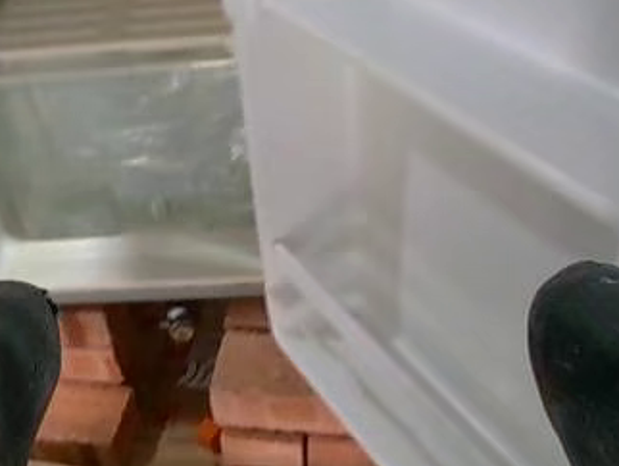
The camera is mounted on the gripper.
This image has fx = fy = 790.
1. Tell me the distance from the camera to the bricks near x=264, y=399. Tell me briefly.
Maybe 80.2cm.
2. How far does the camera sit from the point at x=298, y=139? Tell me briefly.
Somewhere near 57.2cm.
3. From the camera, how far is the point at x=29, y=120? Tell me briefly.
Looks like 82.6cm.
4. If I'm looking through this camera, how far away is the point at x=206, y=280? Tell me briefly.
Depth: 85.4cm.
